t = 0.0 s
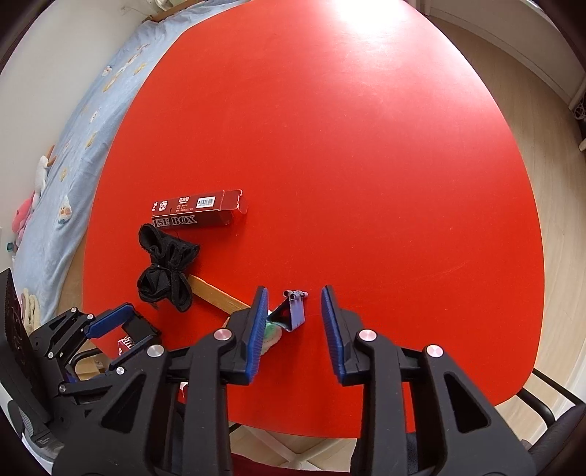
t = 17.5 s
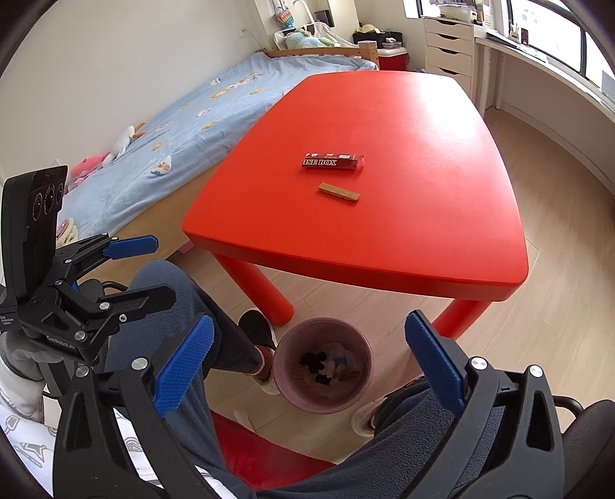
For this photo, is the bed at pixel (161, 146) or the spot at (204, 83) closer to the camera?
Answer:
the bed at pixel (161, 146)
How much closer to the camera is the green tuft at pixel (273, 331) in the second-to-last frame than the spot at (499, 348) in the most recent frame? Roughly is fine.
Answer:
37 cm
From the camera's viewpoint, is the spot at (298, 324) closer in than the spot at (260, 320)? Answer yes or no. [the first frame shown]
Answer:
no
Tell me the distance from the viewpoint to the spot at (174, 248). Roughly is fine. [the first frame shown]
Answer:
14 cm
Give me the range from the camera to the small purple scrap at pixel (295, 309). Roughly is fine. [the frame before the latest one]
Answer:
12 cm
